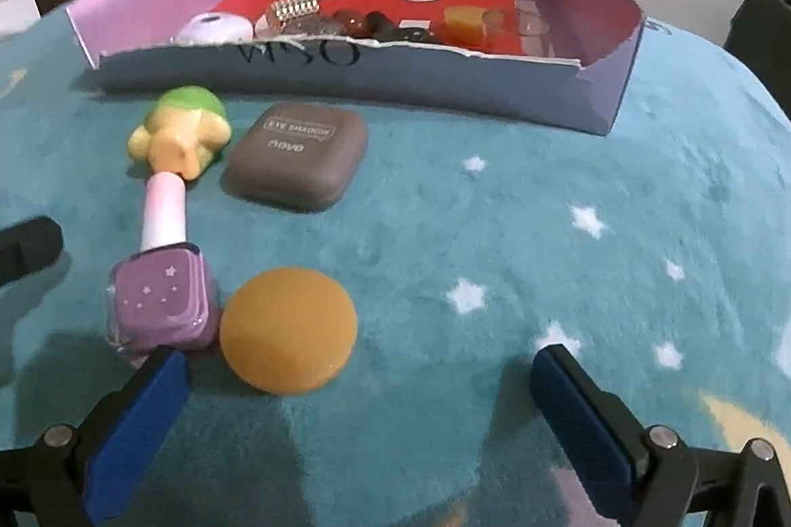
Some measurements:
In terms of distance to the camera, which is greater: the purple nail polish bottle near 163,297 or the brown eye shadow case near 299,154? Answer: The brown eye shadow case.
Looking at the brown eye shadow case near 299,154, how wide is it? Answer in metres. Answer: 0.049 m.
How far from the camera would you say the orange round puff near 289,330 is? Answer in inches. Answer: 4.2 in.
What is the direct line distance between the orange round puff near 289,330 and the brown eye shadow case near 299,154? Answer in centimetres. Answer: 7.0 cm.
